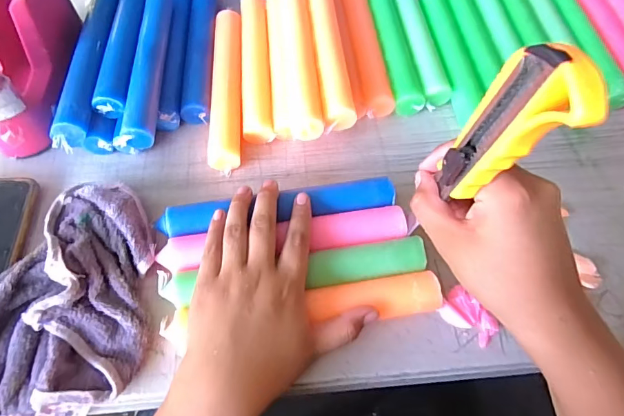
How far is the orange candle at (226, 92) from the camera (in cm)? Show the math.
Opposite edges: (229, 10), (223, 173)
Real span ≈ 16.6 cm
Apparent span = √((229 − 223)² + (173 − 10)²) = 163 px
Focal length ≈ 420 px
Distance from the camera = focal length × real span / apparent span = 420 × 16.6 / 163 = 42.8 cm
